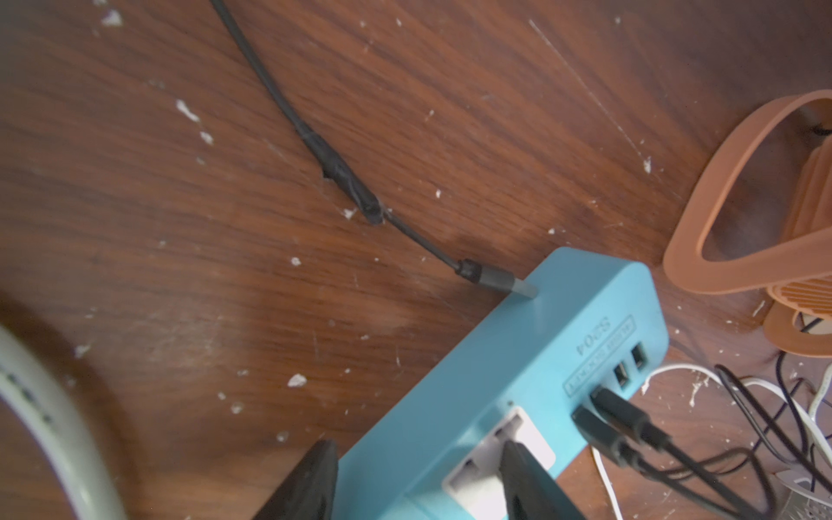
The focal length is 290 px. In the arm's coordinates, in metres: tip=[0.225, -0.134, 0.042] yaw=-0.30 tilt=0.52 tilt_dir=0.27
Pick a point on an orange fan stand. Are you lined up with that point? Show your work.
Orange fan stand: pixel (755, 269)
Where the gripper would land: (415, 436)
Gap right in the image: about 0.140 m
Gap up in the image: about 0.045 m
Image right, in the arm's axes = (cos(yaw), sin(yaw)) = (cos(-0.30), sin(-0.30)) = (0.955, -0.296)
Image up, in the arm's axes = (-sin(yaw), cos(yaw)) = (0.296, 0.955)
Move = gap right * image right + gap up * image up = 0.140 * (0.955, -0.296) + 0.045 * (0.296, 0.955) = (0.147, 0.002) m
New position = tip + move = (0.225, -0.134) + (0.147, 0.002) = (0.372, -0.132) m
Distance to move = sqrt(0.147^2 + 0.002^2) = 0.147 m
Lined up (within 0.02 m)? 0.147 >= 0.02, so no
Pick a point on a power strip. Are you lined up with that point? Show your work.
Power strip: pixel (579, 338)
Where the gripper would land: (415, 436)
Gap right in the image: about 0.052 m
Gap up in the image: about 0.029 m
Image right, in the arm's axes = (cos(yaw), sin(yaw)) = (cos(-0.30), sin(-0.30)) = (0.955, -0.296)
Image up, in the arm's axes = (-sin(yaw), cos(yaw)) = (0.296, 0.955)
Move = gap right * image right + gap up * image up = 0.052 * (0.955, -0.296) + 0.029 * (0.296, 0.955) = (0.058, 0.012) m
New position = tip + move = (0.225, -0.134) + (0.058, 0.012) = (0.283, -0.122) m
Distance to move = sqrt(0.058^2 + 0.012^2) = 0.059 m
Lined up (within 0.02 m)? 0.059 >= 0.02, so no
